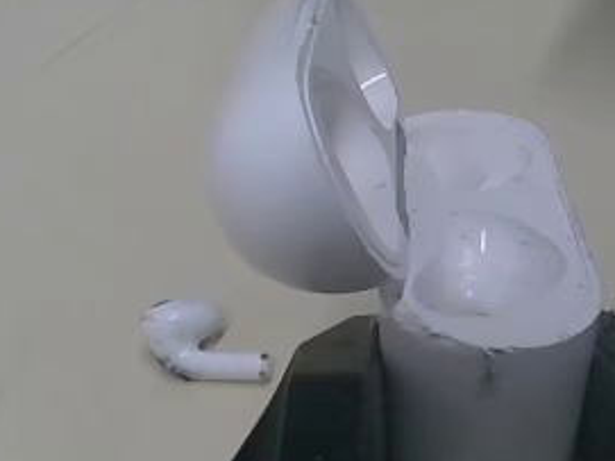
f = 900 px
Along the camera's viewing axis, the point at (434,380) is 7.8 centimetres out.
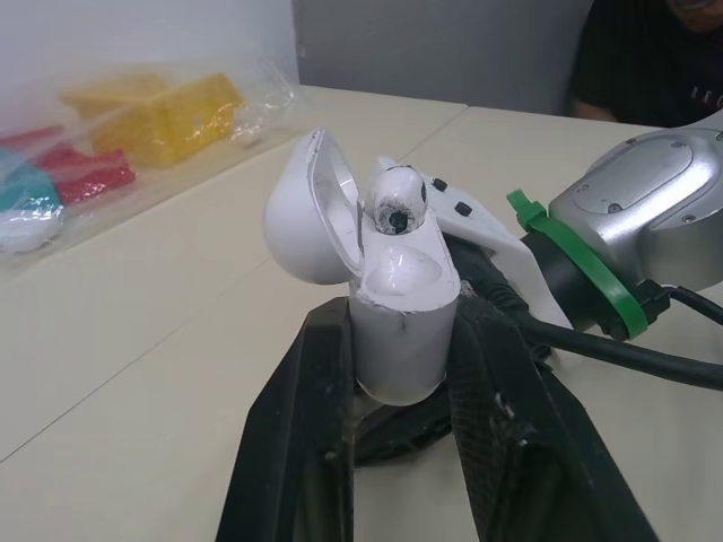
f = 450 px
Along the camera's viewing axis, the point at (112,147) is 44.9 centimetres out.
